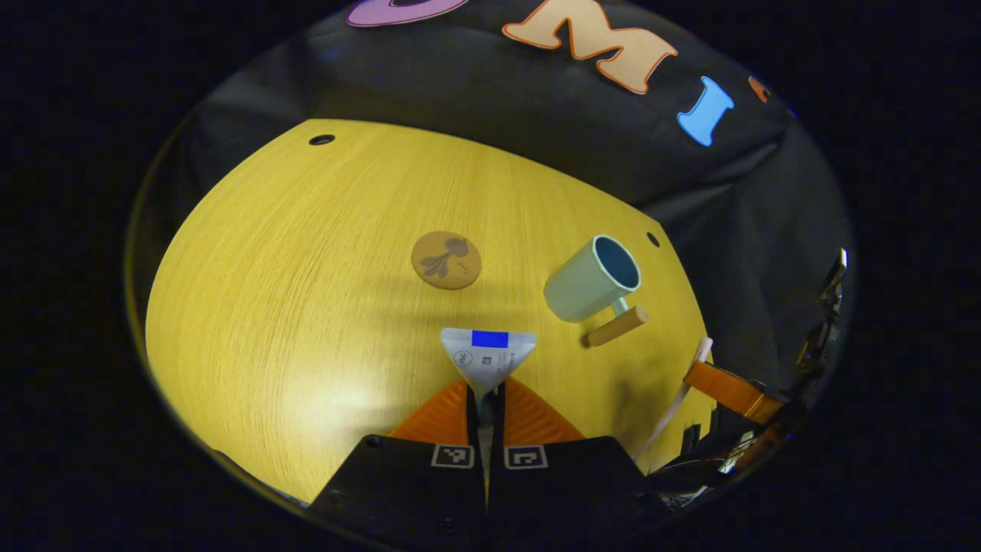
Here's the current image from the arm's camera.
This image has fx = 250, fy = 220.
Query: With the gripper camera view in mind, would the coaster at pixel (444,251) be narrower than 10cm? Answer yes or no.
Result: Yes
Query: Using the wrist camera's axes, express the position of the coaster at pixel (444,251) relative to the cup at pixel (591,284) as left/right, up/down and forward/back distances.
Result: Left: 15.3cm, up: 4.3cm and forward: 5.5cm
